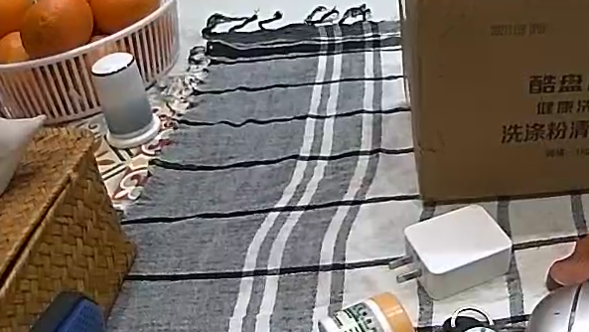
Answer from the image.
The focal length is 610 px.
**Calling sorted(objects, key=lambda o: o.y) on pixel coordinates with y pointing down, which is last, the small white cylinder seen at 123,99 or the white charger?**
the white charger

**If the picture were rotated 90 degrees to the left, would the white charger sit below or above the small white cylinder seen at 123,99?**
above

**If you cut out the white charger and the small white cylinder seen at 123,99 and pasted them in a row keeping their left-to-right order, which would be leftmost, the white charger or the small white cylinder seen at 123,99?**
the small white cylinder

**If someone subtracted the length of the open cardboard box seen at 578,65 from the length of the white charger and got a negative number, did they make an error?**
no

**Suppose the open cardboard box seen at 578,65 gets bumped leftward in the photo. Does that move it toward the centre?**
yes

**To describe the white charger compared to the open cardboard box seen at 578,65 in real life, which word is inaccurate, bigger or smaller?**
bigger

